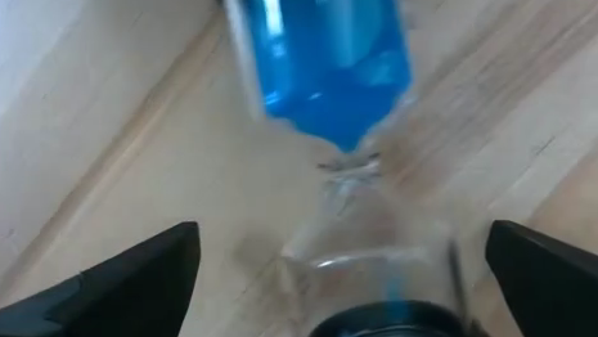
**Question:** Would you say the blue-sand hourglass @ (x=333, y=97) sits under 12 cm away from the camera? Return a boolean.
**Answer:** True

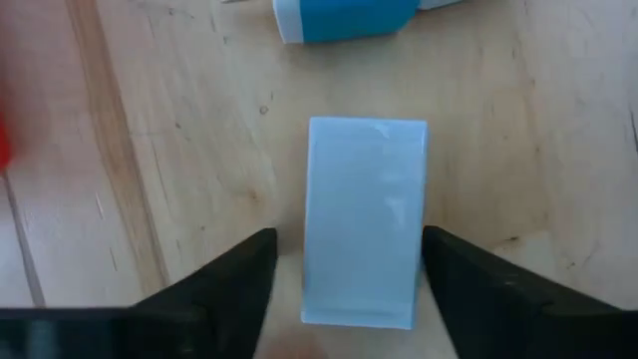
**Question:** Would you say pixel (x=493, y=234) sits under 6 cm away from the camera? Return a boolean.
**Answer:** False

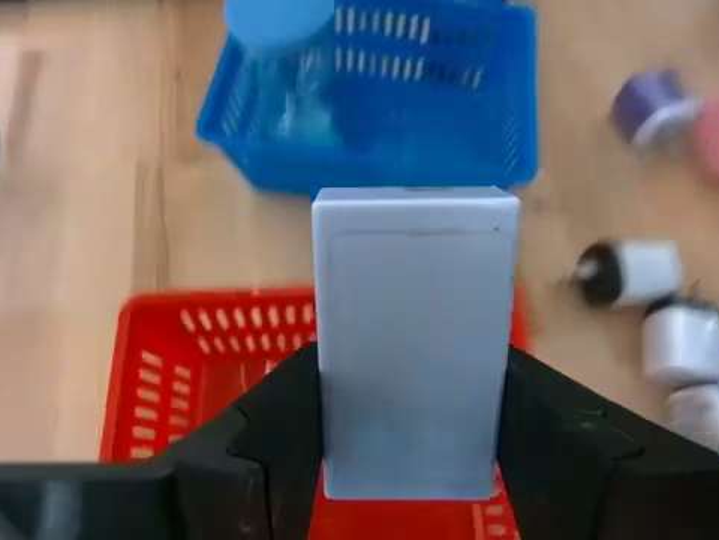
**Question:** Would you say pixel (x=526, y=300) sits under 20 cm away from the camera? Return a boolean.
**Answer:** False

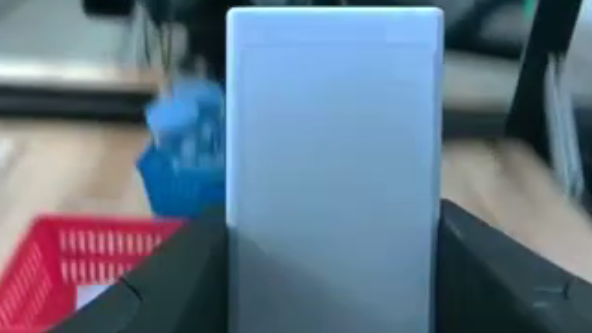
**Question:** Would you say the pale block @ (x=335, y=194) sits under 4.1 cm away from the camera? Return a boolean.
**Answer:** False

